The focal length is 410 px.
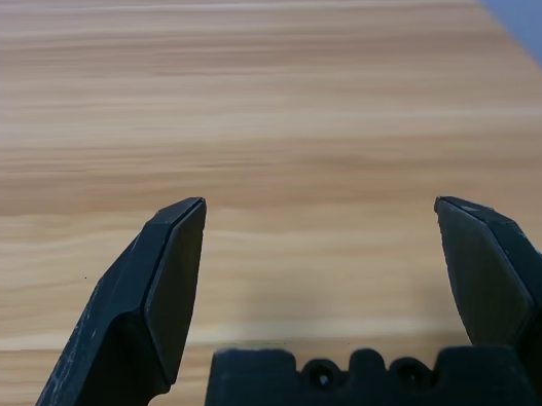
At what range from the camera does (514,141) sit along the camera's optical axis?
0.259 meters

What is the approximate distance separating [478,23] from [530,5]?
1.261m

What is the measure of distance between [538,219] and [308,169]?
0.419 feet

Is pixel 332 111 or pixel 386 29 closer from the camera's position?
pixel 332 111

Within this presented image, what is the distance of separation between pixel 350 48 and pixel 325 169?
168 millimetres

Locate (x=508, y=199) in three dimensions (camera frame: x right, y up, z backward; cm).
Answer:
(13.3, 0.2, -22.2)

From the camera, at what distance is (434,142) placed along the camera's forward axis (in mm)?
260

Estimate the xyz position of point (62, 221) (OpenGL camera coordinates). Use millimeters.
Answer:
(-112, -10, -218)

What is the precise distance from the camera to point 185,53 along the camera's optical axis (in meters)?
0.353

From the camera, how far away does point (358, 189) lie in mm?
230

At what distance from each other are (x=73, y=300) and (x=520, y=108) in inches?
12.15

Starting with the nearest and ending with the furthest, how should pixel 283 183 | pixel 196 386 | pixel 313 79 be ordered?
pixel 196 386
pixel 283 183
pixel 313 79

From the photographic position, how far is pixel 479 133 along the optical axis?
26.6 cm

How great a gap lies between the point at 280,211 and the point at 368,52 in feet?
0.673

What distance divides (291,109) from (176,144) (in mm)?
86

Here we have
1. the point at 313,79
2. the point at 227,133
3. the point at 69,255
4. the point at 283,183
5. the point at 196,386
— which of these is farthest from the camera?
the point at 313,79

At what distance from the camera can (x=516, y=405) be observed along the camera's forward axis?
5.6 centimetres

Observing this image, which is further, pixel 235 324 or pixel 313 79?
pixel 313 79

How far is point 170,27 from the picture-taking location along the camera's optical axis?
0.395 meters

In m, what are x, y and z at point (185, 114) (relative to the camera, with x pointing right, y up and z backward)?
(-0.061, 0.063, -0.288)

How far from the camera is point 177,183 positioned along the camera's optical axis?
0.236 metres

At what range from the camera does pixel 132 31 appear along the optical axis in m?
0.389
